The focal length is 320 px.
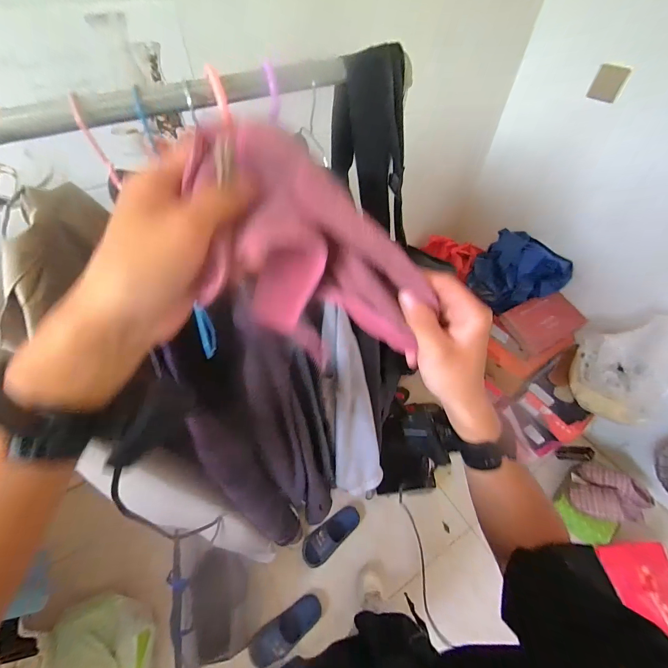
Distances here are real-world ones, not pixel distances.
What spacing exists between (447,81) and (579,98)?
0.549 m

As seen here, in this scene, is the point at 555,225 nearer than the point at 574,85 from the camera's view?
No

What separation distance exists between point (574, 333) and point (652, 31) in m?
0.952

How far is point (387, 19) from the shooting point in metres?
1.316

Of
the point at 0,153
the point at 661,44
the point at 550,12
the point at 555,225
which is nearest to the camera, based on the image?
the point at 0,153

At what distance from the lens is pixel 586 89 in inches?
43.85

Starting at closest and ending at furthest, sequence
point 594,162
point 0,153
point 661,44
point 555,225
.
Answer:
1. point 0,153
2. point 661,44
3. point 594,162
4. point 555,225

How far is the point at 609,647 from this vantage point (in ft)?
0.828

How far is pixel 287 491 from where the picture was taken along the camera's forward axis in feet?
1.801

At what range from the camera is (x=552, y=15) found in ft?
3.553

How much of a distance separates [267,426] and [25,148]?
2.542 feet

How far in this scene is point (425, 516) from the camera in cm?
121.0

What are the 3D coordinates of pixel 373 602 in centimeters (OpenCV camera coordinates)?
(13.5, 93.0, 110.6)

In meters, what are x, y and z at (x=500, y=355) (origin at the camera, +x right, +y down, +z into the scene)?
(0.710, 0.092, 1.361)

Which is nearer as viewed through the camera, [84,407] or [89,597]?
[84,407]

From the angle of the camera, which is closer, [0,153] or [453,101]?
[0,153]

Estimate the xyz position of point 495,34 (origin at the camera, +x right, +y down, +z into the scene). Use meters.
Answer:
(0.624, -1.163, 1.230)

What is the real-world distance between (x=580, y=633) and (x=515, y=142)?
165.3cm

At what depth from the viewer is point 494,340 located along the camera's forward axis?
1.353m

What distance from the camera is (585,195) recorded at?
4.703 feet

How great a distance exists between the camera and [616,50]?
3.313ft

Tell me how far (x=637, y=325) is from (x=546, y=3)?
112.3 cm

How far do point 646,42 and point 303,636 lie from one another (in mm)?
2178
